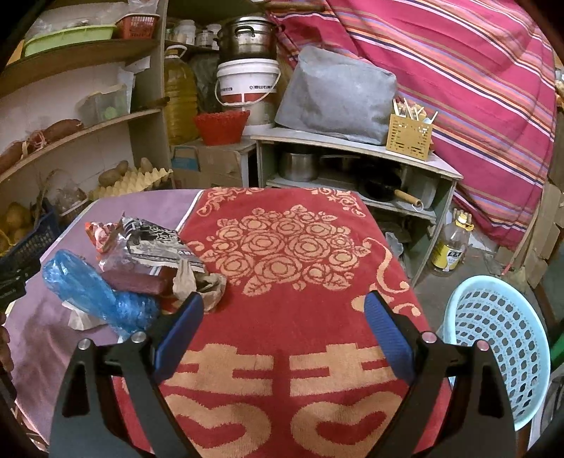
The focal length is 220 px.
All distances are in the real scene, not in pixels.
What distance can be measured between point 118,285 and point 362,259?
302 millimetres

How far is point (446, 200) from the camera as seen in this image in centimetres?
60.5

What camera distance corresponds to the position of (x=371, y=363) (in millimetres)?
163

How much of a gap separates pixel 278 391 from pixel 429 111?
43.76 inches

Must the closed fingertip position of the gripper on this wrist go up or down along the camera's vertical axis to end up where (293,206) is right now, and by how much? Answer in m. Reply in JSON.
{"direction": "up", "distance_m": 0.083}

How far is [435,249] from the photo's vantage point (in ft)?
2.964

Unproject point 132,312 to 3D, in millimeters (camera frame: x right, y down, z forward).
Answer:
(-144, 78, 161)

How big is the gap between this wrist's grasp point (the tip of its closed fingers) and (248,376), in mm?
99

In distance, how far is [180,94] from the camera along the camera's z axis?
29.15 inches

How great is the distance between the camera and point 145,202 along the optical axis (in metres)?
0.410

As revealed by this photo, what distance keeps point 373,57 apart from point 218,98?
75.8 cm

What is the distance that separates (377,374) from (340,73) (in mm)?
834

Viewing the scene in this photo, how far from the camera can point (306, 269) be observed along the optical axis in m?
0.271

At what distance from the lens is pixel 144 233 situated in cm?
22.2

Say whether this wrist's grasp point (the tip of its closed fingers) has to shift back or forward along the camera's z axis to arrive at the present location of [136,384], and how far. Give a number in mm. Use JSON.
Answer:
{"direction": "back", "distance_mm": 86}

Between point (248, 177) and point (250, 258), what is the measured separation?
1.712 feet

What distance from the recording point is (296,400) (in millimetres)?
139

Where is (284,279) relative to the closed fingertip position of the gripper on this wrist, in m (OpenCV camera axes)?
(0.000, 0.022, 0.127)

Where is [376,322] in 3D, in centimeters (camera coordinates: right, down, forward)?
(4.8, 4.6, 9.7)

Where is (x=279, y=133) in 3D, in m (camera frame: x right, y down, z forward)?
(-0.013, -0.368, 0.762)

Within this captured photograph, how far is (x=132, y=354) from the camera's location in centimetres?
5.6

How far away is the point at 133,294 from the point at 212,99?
1042 mm

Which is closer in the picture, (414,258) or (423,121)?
(423,121)

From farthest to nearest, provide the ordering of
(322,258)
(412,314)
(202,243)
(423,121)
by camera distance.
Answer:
(423,121)
(202,243)
(322,258)
(412,314)

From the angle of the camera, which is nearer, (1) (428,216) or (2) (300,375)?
(2) (300,375)

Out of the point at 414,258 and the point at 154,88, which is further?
the point at 414,258

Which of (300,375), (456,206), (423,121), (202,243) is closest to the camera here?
(300,375)
